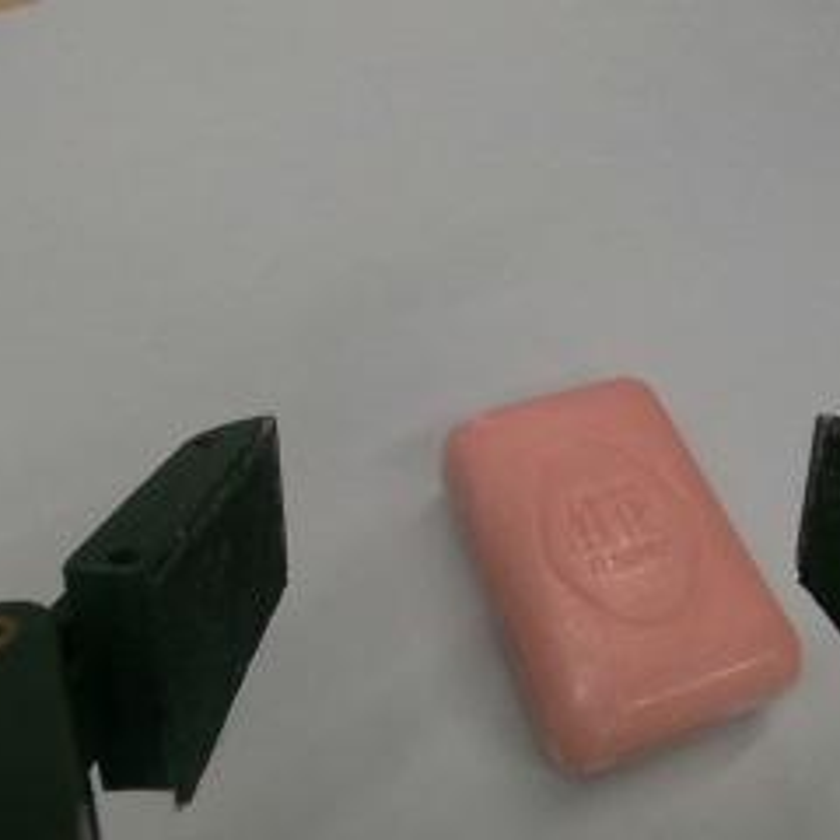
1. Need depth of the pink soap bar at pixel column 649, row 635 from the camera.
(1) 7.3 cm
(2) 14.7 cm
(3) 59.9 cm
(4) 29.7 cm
2
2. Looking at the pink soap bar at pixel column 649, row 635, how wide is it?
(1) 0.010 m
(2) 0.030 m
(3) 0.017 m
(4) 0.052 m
4
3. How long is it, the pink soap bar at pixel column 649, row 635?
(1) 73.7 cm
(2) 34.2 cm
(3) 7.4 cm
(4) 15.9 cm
3
